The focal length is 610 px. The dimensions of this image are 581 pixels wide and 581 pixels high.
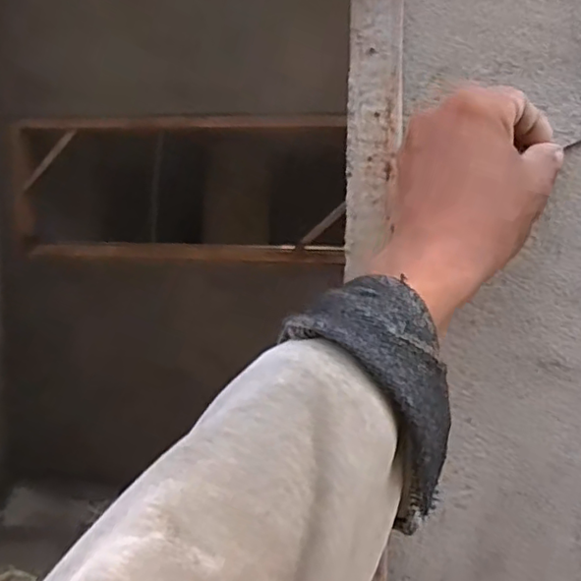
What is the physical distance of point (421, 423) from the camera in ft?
0.78

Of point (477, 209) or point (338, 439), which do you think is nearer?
point (338, 439)

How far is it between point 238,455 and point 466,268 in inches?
4.98

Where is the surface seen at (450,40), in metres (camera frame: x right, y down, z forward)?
(0.096, -0.149, 0.352)

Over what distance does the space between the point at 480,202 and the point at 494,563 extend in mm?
256

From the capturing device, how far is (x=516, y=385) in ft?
1.25

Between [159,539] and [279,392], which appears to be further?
[279,392]

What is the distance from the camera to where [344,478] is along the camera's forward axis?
0.720 ft

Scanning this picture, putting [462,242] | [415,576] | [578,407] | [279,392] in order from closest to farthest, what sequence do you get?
[279,392] → [462,242] → [578,407] → [415,576]

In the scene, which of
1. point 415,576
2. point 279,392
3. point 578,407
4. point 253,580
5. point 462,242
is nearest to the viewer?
point 253,580

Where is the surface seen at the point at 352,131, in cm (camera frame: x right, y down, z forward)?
(3.7, -9.5, 35.6)

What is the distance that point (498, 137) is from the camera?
0.28m

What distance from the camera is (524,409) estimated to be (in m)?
0.38

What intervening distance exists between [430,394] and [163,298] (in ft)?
8.02

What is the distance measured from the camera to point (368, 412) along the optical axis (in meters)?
0.23

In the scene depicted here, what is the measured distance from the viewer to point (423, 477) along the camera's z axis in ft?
0.81

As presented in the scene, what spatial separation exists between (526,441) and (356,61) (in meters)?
0.26

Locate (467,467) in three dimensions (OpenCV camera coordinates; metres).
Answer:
(0.115, 0.113, 0.395)

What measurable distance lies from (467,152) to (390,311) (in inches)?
3.53

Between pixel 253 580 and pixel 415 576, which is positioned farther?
pixel 415 576

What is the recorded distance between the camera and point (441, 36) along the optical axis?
35.2cm

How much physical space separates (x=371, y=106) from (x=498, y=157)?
0.10 m

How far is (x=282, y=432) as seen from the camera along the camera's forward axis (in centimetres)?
22.4
